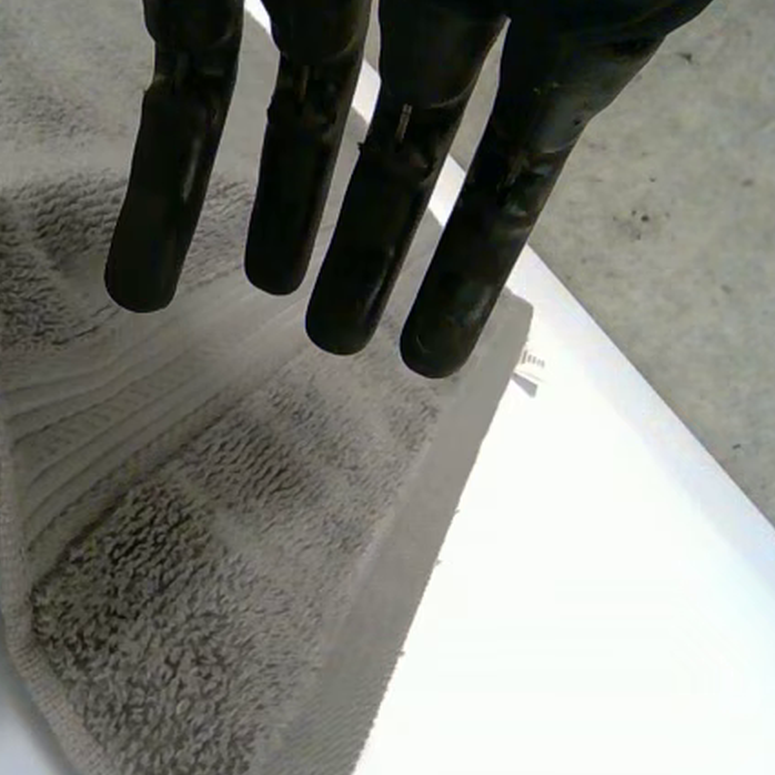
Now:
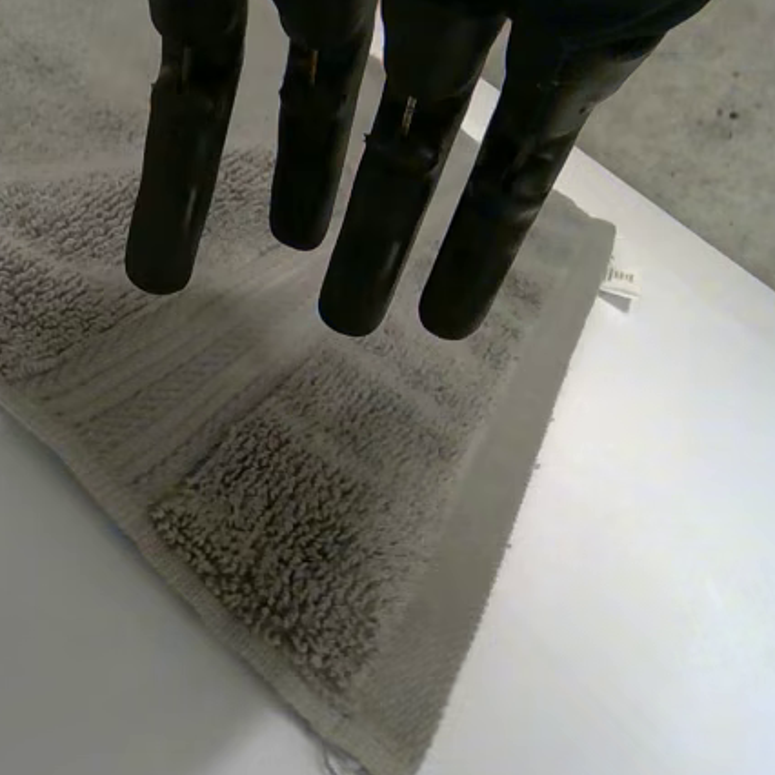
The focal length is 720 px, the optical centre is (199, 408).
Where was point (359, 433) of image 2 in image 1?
[262, 513]
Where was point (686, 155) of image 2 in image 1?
[599, 245]
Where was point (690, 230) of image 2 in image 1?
[590, 316]
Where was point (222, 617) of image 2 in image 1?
[80, 740]
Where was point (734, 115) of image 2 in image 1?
[645, 218]
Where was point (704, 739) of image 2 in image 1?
out of view
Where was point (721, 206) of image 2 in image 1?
[620, 300]
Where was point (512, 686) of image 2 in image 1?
out of view
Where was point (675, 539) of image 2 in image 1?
[556, 652]
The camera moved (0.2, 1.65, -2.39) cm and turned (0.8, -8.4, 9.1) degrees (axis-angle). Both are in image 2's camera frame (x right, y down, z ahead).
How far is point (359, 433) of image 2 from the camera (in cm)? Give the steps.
In image 1: (262, 513)
Lens distortion: small
With the camera's turn undone = (262, 513) rotated by (-0.8, 8.4, -9.1) degrees = (388, 506)
Shift in y = 506 - 433 = 73 px
Pixels from centre = 506 - 408 = 98 px
Depth = (focal length * move down - pixels from centre * move ahead) / shift = (720 * 1.65 - 98 * (-2.39)) / 73 = (1188 - (-234.22)) / 73 = 1422.22 / 73 = 19.5 cm
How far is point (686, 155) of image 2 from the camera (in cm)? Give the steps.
In image 1: (599, 245)
Lens distortion: too large to triangulate
Estimated depth: about 56.1 cm
